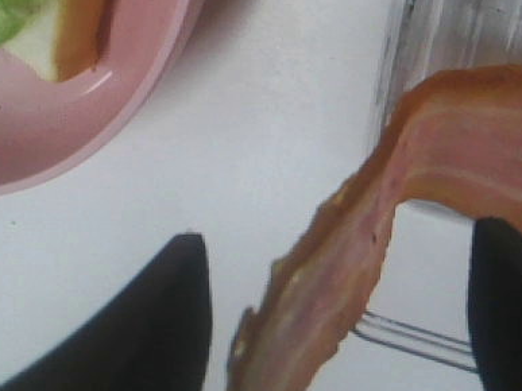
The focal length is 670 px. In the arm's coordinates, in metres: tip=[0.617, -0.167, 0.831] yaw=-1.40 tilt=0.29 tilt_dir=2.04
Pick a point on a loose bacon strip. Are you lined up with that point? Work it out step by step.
Loose bacon strip: pixel (468, 157)
Going straight down, the gripper lands at: (327, 274)
Error right in the image: about 0.021 m
Error up in the image: about -0.010 m, after correcting for the viewing angle (in raw pixels, the point is above the landing spot)
Image right, in the arm's axes = (cos(yaw), sin(yaw)) = (cos(-1.40), sin(-1.40)) = (0.170, -0.985)
Image up, in the arm's axes = (-sin(yaw), cos(yaw)) = (0.985, 0.170)
Move = error right * image right + error up * image up = 0.021 * (0.170, -0.985) + (-0.010) * (0.985, 0.170) = (-0.006, -0.022) m
Goal = tip + move = (0.617, -0.167) + (-0.006, -0.022) = (0.611, -0.189) m
Distance to move = sqrt((-0.006)^2 + (-0.022)^2) = 0.023 m
Lined up (within 0.02 m)? 0.023 >= 0.02, so no
